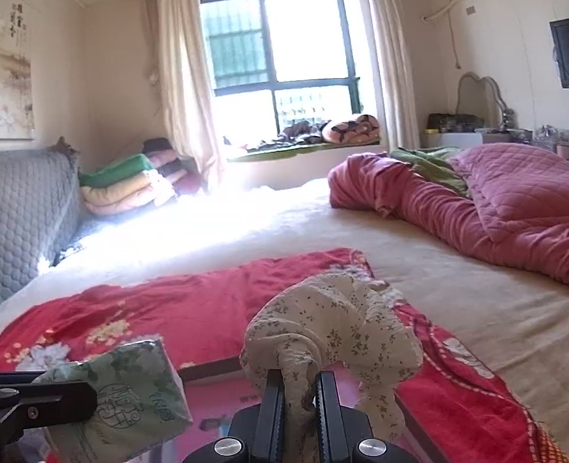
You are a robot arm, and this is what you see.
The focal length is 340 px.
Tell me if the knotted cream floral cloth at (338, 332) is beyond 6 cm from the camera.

yep

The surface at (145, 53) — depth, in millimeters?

That's 2624 mm.

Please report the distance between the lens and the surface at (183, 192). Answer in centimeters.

The surface at (183, 192) sits about 231.0 cm away.

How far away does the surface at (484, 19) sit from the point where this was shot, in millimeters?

Looks like 2259 mm.

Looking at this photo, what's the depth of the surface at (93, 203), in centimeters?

Looks like 184.4 cm.

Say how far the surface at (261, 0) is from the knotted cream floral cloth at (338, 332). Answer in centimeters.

The distance is about 418.0 cm.

